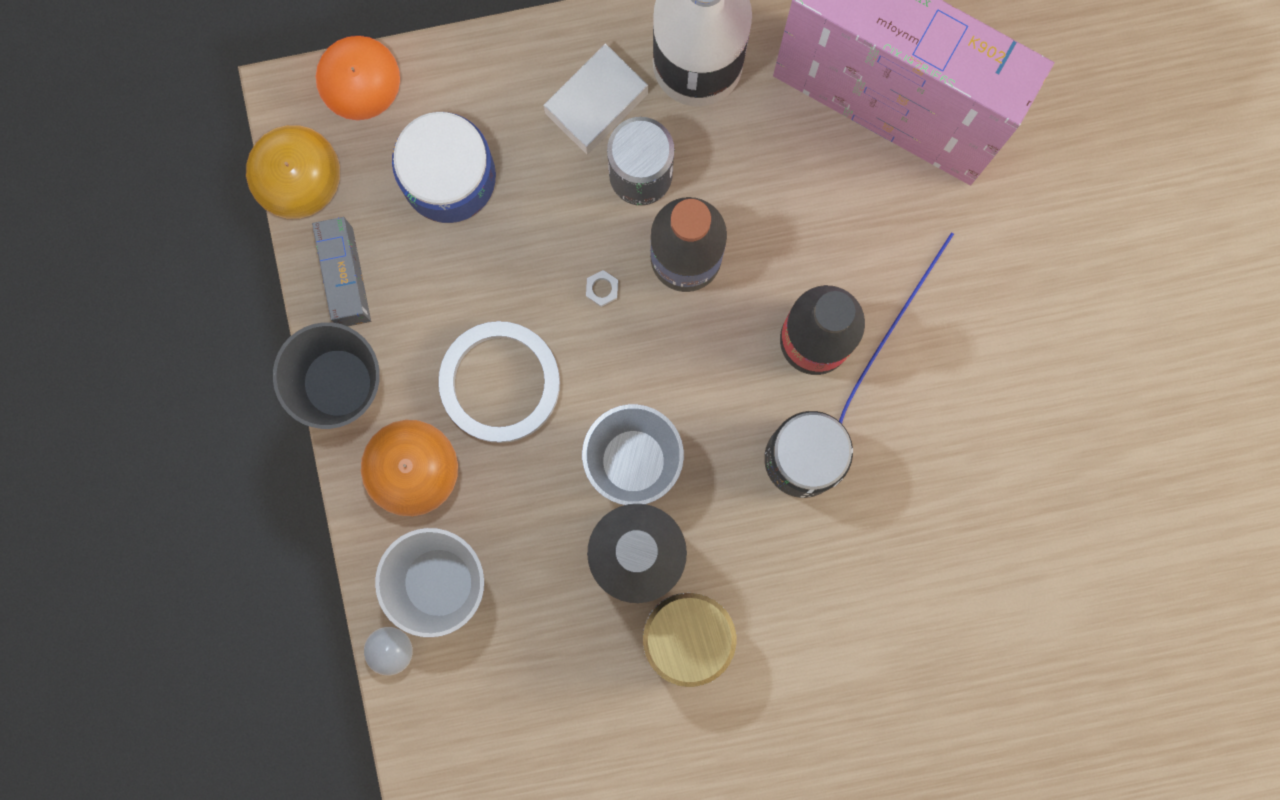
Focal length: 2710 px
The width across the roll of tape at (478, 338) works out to 0.10 meters.
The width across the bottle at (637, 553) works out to 0.07 meters.
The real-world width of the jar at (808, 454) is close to 0.07 meters.
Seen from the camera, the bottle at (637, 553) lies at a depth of 1.95 meters.
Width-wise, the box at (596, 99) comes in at 0.08 meters.
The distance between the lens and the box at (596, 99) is 2.23 meters.
